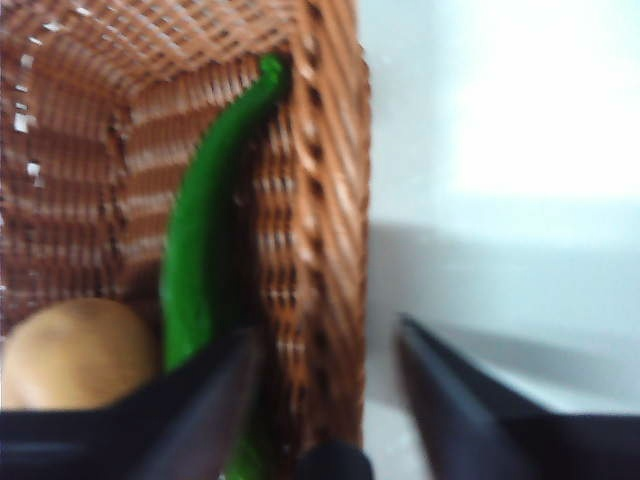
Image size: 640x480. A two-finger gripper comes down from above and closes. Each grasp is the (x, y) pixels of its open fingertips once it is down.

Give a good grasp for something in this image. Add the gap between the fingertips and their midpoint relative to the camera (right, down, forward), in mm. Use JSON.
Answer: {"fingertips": [[208, 364], [260, 303]], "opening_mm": 38, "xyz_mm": [-37, 38, 178]}

